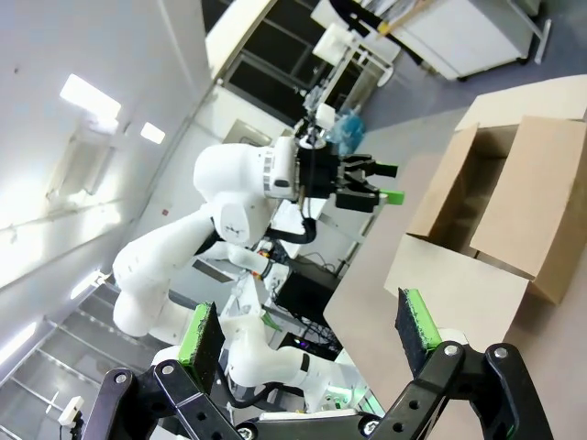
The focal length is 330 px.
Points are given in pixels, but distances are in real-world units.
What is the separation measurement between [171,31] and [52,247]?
2.48 meters

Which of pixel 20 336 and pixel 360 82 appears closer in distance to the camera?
pixel 20 336

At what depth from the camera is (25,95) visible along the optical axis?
1527mm

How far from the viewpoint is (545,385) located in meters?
0.33

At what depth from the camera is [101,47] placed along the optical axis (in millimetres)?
2027

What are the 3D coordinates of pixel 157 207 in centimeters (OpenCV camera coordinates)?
(-214.5, -31.8, 494.8)

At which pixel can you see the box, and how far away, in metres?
[486,211], 0.445 metres

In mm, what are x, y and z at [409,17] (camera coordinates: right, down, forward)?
(844, -1538, 2015)

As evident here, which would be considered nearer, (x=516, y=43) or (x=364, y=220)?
(x=516, y=43)

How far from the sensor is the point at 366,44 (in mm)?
4338

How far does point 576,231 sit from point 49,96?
2710 mm

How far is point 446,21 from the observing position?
1905 mm

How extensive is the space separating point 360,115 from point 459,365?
5.19m

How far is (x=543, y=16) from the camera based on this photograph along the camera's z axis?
5.365 ft

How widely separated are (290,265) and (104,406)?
1954mm

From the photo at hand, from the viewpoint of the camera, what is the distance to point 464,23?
1820mm

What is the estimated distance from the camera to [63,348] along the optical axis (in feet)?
9.93

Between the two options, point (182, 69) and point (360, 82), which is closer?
point (182, 69)
